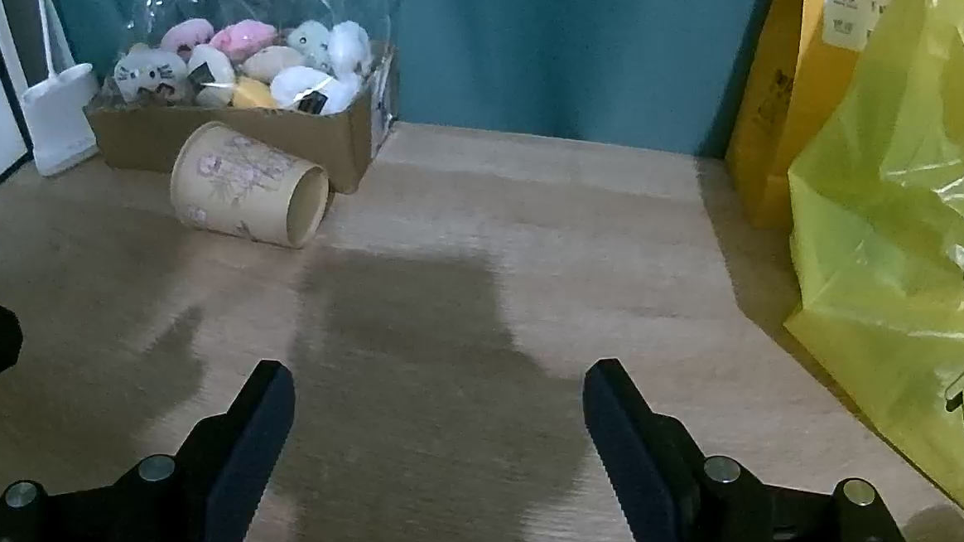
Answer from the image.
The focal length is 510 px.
(1) For the paper cup at (231,184), the stationary target, which direction must the white desk lamp at (52,105) be moved horizontally in the image? Answer in JSON.
Solution: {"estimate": "right"}
(2) Does the paper cup at (231,184) measure narrower than 10 centimeters? Answer in JSON.
Solution: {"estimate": true}
